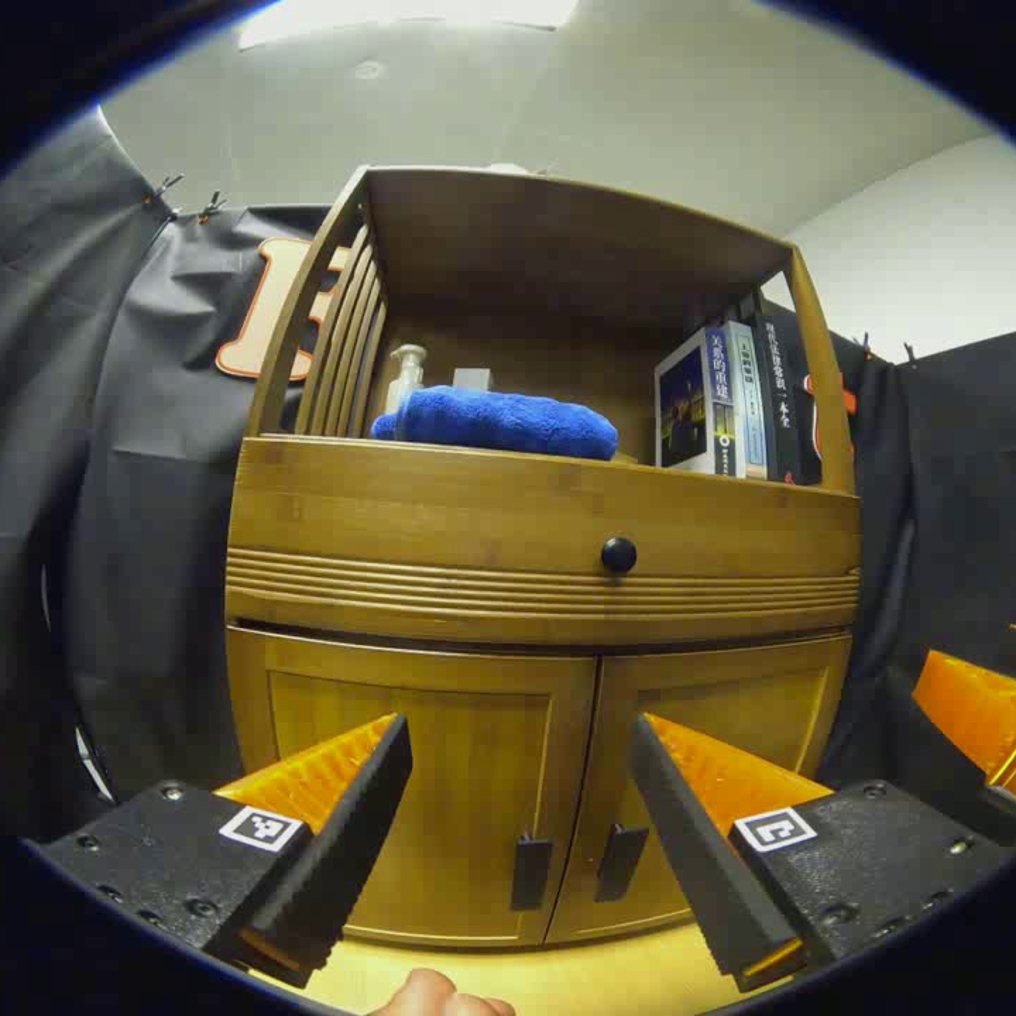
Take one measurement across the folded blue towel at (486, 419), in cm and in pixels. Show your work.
True size ≈ 17.4 cm
Opposite edges: (395, 411), (617, 432)
Size in pixels = √((617 − 395)² + (432 − 411)²) = 223 px
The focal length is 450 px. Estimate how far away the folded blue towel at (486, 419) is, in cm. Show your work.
Distance = focal length × true size / size in pixels = 450 × 17.4 / 223 = 35.1 cm
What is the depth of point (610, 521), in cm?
29.5
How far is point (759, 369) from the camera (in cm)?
47.0
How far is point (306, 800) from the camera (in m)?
0.080
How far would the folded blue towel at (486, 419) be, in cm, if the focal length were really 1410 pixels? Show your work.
Distance = focal length × true size / size in pixels = 1410 × 17.4 / 223 = 110.0 cm
